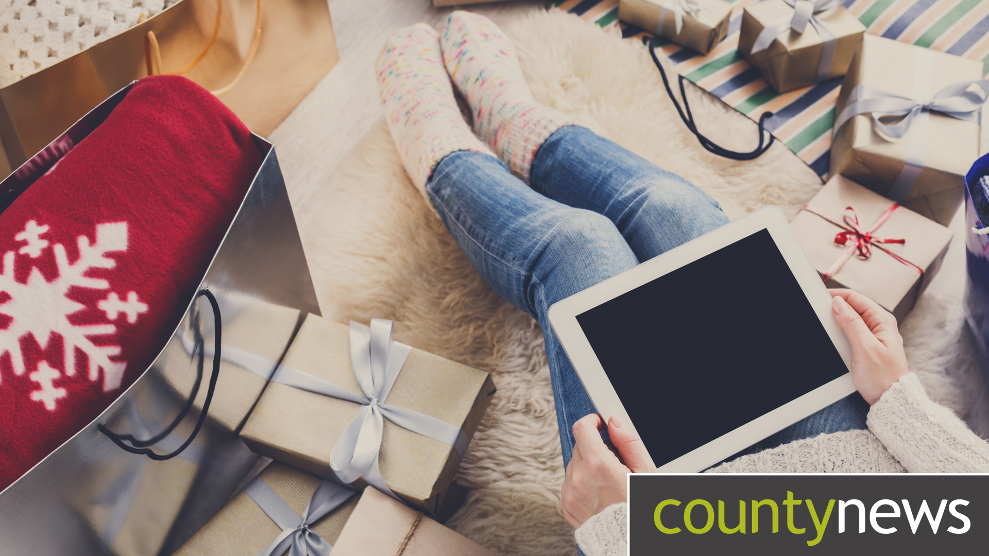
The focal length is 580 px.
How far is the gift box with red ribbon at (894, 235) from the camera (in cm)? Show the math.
Edges: (798, 213), (931, 278)
Actual size: about 21.1 cm
Size in the image = sqrt((931 - 798)^2 + (278 - 213)^2) = 148 px
Depth = focal length * actual size / size in the image = 580 * 21.1 / 148 = 82.7 cm
